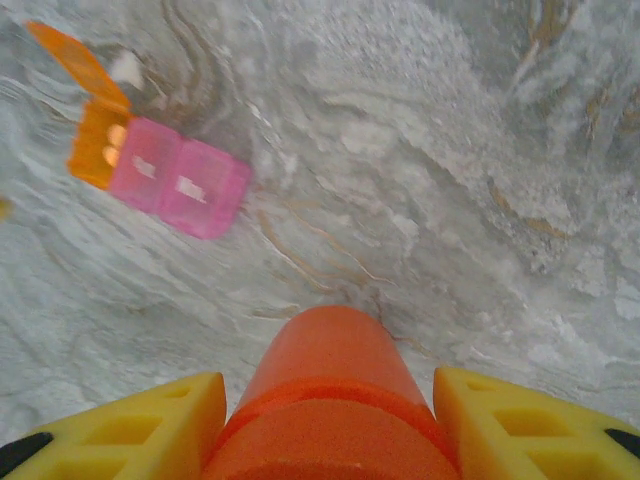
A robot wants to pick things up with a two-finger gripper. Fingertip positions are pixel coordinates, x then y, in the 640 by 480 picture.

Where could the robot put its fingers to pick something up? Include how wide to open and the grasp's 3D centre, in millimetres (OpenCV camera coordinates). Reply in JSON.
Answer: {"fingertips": [[168, 238], [213, 120]], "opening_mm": 62, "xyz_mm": [-64, -29, 191]}

